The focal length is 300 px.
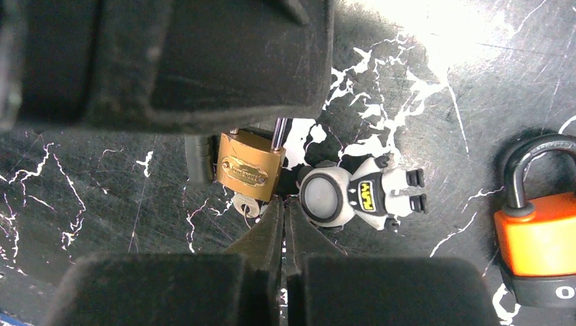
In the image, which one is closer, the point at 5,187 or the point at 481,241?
the point at 481,241

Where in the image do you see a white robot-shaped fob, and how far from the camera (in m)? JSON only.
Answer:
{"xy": [353, 193], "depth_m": 0.114}

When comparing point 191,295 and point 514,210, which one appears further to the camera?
point 514,210

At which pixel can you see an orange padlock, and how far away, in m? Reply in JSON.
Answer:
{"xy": [538, 242], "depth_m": 0.118}

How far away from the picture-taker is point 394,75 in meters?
0.120

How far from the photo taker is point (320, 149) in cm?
13.8

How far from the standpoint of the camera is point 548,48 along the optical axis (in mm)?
108

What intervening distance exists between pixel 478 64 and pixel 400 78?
0.029m

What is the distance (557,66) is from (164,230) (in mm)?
201

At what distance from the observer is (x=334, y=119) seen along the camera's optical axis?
0.431 feet

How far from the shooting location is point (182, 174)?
0.155 m

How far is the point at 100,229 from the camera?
181 mm

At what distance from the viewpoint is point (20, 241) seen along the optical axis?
7.75 inches

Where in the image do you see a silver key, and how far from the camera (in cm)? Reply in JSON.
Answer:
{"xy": [246, 204], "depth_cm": 15.0}

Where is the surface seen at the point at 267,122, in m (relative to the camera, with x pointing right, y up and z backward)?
(-0.010, 0.020, -0.136)

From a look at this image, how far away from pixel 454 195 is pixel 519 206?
2.5 centimetres

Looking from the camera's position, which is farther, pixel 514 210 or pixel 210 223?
pixel 210 223

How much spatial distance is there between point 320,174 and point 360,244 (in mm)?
56

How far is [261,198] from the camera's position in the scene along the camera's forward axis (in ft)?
0.451

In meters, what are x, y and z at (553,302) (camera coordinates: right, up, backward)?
(0.112, -0.057, -0.123)
